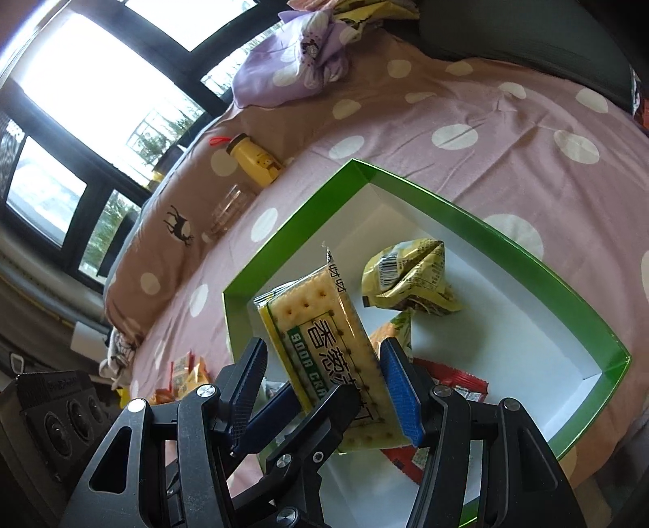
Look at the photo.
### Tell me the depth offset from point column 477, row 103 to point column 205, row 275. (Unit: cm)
23.3 cm

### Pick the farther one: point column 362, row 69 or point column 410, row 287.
point column 362, row 69

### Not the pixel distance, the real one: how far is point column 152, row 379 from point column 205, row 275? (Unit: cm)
29.9 cm

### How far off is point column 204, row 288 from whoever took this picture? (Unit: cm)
47.3 cm

